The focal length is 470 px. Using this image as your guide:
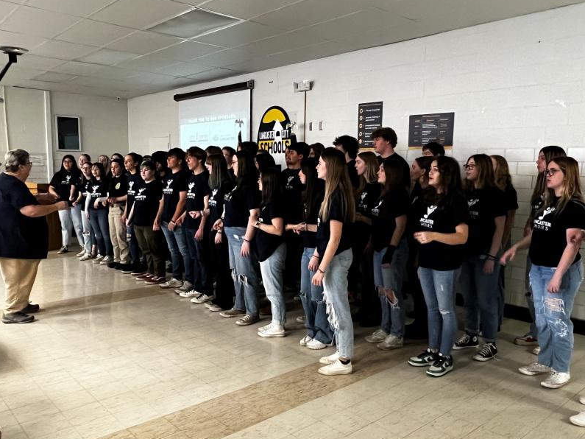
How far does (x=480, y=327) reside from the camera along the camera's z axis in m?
4.12

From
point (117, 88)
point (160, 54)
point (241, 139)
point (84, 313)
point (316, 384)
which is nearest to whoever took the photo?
point (316, 384)

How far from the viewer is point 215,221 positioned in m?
5.22

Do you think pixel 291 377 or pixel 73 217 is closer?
pixel 291 377

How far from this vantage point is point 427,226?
3.47 m

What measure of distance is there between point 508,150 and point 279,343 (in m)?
3.11

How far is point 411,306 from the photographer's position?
565 centimetres

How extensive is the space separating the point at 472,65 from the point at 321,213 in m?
2.99

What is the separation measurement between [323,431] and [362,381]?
0.74 meters

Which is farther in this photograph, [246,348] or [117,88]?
[117,88]

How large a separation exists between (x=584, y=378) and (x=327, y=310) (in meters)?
2.01

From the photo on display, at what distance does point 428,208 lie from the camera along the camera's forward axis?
348 centimetres

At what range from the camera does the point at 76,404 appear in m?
3.17

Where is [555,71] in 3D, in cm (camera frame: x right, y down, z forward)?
(256, -144, 454)

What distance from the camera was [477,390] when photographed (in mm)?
3286

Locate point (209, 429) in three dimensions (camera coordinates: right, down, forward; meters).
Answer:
(-0.49, 1.25, 2.82)

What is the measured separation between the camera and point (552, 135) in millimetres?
4592

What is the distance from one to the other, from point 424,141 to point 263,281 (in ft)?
8.96

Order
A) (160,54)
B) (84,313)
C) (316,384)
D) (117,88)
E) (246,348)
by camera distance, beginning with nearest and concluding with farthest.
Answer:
(316,384) → (246,348) → (84,313) → (160,54) → (117,88)

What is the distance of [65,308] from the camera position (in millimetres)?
5341

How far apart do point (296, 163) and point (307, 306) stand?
1.74 m

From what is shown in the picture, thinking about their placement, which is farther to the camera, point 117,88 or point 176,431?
point 117,88

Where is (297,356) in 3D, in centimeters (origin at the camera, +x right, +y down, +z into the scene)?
(4, 114, 393)
